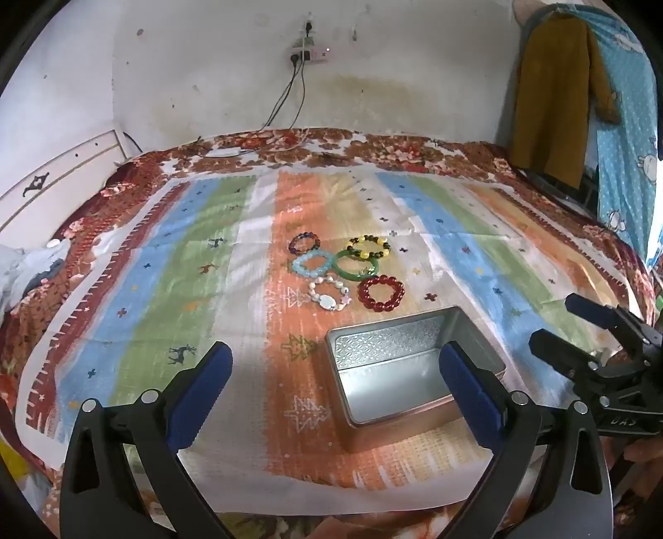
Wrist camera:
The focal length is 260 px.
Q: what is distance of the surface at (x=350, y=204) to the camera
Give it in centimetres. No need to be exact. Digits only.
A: 58
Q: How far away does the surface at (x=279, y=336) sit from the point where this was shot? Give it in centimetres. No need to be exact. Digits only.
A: 28
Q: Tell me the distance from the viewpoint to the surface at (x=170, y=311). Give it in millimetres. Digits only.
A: 292
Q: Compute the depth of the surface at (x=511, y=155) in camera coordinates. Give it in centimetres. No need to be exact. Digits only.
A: 97
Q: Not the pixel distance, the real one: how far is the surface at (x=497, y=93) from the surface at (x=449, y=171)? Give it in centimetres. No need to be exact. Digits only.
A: 71
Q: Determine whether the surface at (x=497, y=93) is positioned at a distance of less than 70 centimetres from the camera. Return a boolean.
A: False
